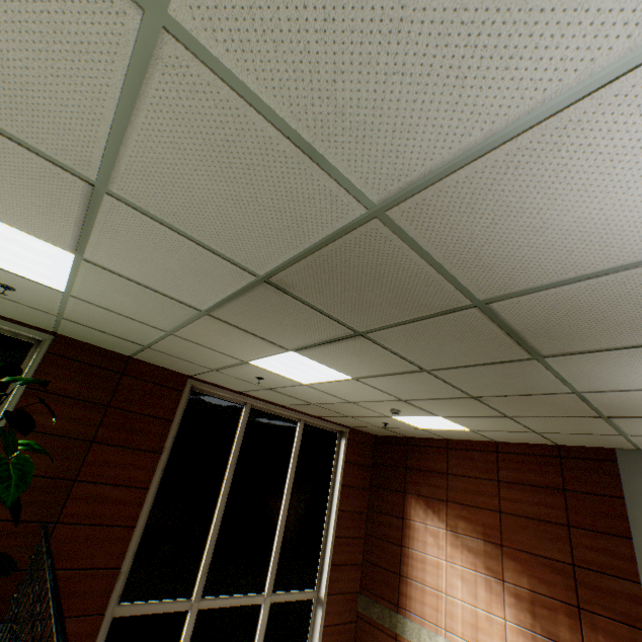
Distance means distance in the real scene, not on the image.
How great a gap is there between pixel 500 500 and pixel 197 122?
7.07 meters

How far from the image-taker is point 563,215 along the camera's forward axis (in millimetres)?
1335

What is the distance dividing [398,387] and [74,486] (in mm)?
4527

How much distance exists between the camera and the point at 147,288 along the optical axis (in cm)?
269

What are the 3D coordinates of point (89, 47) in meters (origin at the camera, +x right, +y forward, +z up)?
(-0.76, 1.06, 0.90)

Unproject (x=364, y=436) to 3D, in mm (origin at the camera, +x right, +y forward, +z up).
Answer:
(1080, 8128, -2907)

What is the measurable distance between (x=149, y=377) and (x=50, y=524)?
2132mm

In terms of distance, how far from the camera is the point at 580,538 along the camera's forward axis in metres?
4.85

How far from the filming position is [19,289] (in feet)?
10.6

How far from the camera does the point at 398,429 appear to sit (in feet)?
23.0

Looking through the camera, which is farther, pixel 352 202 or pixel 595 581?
pixel 595 581

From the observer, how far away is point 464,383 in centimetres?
346

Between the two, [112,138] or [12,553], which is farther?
[12,553]

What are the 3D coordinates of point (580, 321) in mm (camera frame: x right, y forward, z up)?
(1611, 2015, -2)

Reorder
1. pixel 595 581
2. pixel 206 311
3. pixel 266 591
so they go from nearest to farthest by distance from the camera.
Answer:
pixel 206 311 → pixel 595 581 → pixel 266 591

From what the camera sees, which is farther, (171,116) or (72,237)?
(72,237)

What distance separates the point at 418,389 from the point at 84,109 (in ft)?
12.5

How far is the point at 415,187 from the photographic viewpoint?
1.36 m

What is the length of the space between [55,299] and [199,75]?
3.27m

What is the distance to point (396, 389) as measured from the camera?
4137mm

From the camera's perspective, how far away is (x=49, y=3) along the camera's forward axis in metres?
0.97

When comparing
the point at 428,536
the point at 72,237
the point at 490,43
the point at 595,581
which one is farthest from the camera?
the point at 428,536

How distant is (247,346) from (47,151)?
7.94 feet
